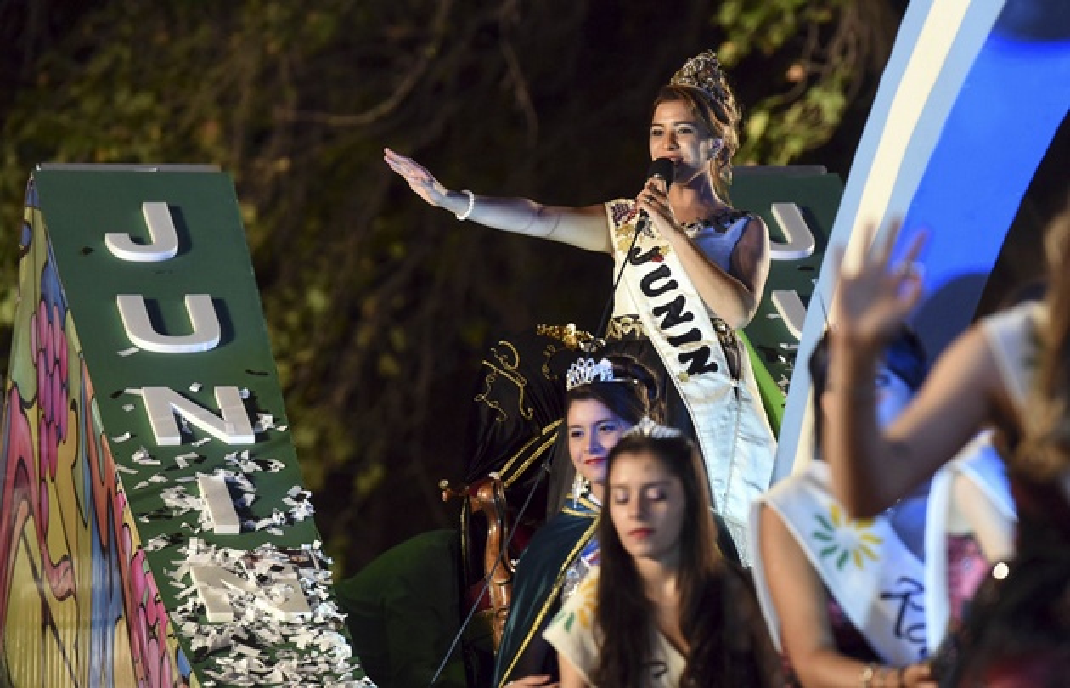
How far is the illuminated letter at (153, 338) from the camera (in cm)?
1027.3
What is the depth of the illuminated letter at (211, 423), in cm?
1002.4
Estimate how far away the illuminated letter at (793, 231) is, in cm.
1175.6
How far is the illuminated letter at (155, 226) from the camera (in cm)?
1053.1
